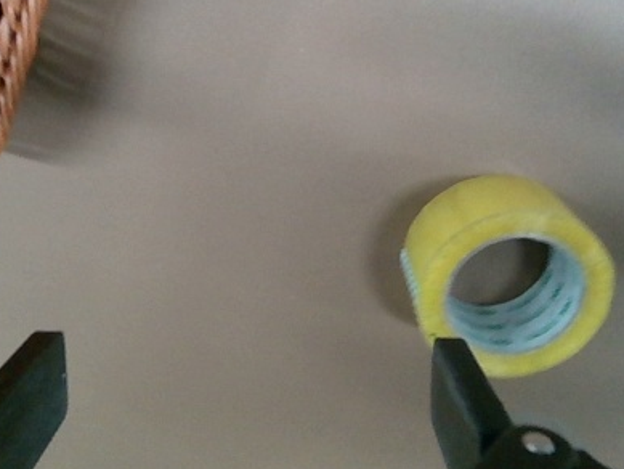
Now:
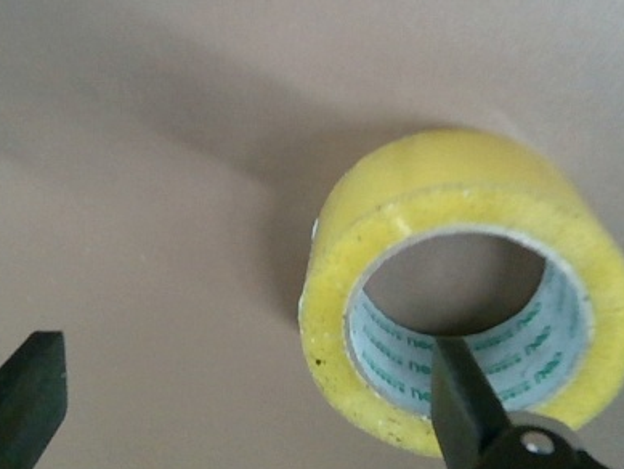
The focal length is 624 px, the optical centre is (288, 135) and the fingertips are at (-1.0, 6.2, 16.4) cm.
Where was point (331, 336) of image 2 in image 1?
[436, 317]
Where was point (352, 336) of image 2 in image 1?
[447, 315]
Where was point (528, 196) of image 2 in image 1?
[535, 212]
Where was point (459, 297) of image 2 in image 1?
[503, 278]
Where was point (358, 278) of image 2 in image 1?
[447, 280]
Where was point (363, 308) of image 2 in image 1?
[449, 298]
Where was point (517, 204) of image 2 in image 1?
[529, 219]
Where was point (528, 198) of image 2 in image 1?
[535, 213]
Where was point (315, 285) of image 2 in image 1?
[422, 289]
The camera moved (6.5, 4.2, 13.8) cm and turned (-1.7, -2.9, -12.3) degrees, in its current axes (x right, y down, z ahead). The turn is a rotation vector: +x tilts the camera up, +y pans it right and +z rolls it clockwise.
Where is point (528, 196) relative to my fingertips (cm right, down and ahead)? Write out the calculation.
Same point in image 1: (535, 212)
Lens distortion: small
Corrected for the turn = (535, 212) rotated by (1.7, 2.9, 12.3) degrees = (550, 250)
Parallax in y = 250 − 196 = 54 px
Pixels from centre = 250 − 135 = 115 px
Depth = (focal length × move down − pixels from centre × move ahead) ÷ parallax = (624 × 4.2 − 115 × 13.8) ÷ 54 = (2620.8 − 1587) ÷ 54 = 1033.8 ÷ 54 = 19.1 cm
Right of the camera = (x − centre x) × depth ÷ focal length = (528 − 288) × 19.1 ÷ 624 = 7.3 cm
Down from the camera = (y − centre y) × depth ÷ focal length = (196 − 135) × 19.1 ÷ 624 = 1.9 cm
Offset = (right, down, depth) − fingertips = (7.3, 1.9, 19.1) − (-1.0, 6.2, 16.4) = (8.3, -4.3, 2.7) cm
Between the fingers? no
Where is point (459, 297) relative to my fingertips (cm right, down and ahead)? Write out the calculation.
Same point in image 1: (503, 278)
Lens distortion: small
Corrected for the turn = (503, 278) rotated by (1.7, 2.9, 12.3) degrees = (503, 307)
Parallax in x = 503 − 459 = 44 px
Pixels from centre = 503 − 288 = 215 px
Depth = (focal length × move right − pixels from centre × move ahead) ÷ parallax = (624 × 6.5 − 215 × 13.8) ÷ 44 = (4056 − 2967) ÷ 44 = 1089 ÷ 44 = 24.8 cm
Right of the camera = (x − centre x) × depth ÷ focal length = (459 − 288) × 24.8 ÷ 624 = 6.8 cm
Down from the camera = (y − centre y) × depth ÷ focal length = (297 − 135) × 24.8 ÷ 624 = 6.4 cm
Offset = (right, down, depth) − fingertips = (6.8, 6.4, 24.8) − (-1.0, 6.2, 16.4) = (7.8, 0.2, 8.4) cm
Between the fingers? no
